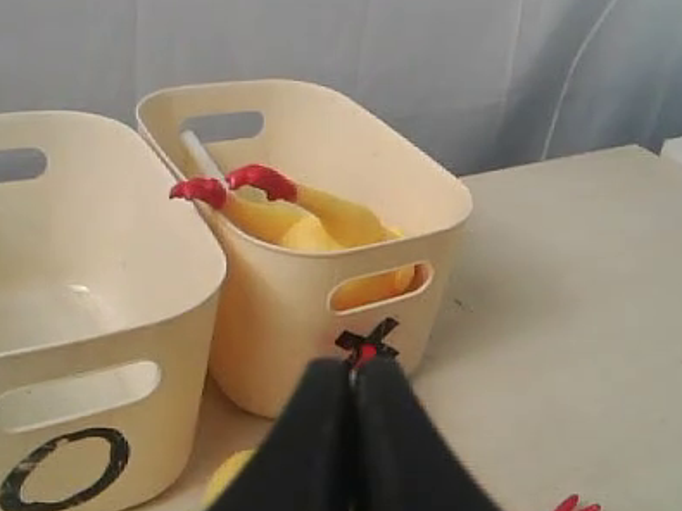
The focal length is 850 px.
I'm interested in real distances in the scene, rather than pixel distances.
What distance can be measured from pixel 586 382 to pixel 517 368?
0.052 meters

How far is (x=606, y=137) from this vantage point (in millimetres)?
1161

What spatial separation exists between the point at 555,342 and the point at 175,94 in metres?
0.359

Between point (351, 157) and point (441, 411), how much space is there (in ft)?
0.702

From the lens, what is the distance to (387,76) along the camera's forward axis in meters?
0.923

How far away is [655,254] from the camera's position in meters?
0.831

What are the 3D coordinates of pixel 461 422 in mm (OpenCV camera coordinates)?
(83, 114, 597)

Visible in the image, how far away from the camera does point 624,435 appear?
61.0cm

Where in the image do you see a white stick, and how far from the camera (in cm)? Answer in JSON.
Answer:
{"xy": [199, 152], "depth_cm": 66.7}

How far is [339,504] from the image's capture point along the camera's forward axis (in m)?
0.092

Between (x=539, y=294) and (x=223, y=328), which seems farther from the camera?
(x=539, y=294)

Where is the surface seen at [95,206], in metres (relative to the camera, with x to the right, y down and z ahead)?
(-0.174, -0.035, 0.606)

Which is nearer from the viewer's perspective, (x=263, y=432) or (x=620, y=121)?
(x=263, y=432)

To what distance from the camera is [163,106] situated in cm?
63.8

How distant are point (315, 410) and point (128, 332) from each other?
1.046ft

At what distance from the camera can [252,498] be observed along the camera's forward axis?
0.083m

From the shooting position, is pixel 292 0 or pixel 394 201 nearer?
pixel 394 201

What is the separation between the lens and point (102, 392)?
22.14 inches
